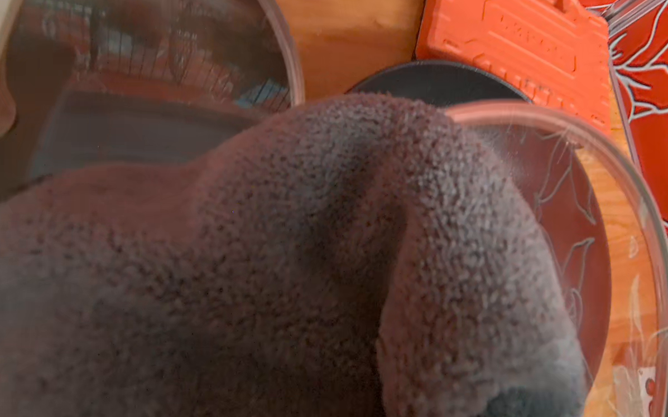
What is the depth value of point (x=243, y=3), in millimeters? 286
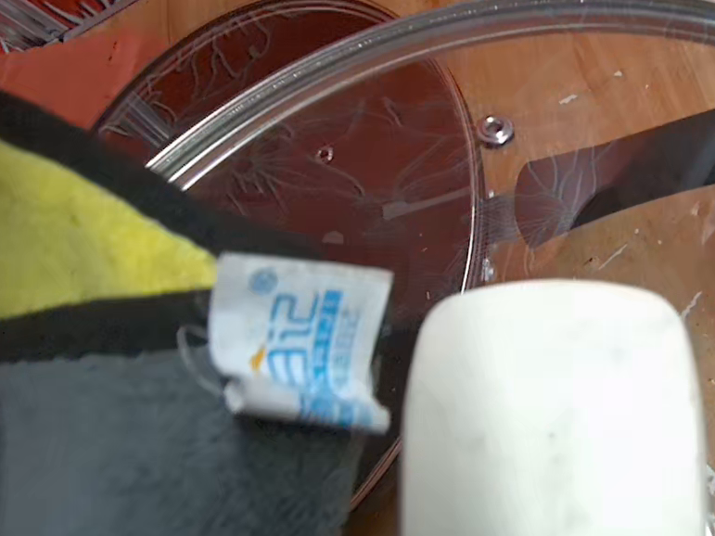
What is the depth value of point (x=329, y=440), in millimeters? 114
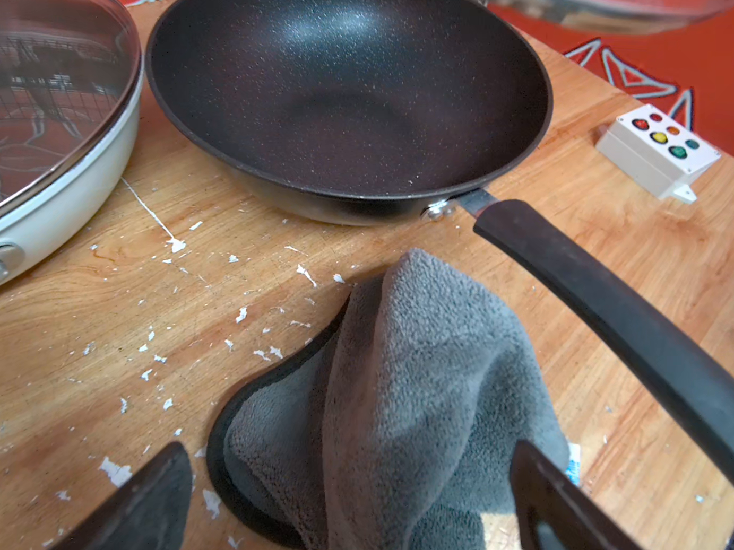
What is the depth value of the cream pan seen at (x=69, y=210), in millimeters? 191
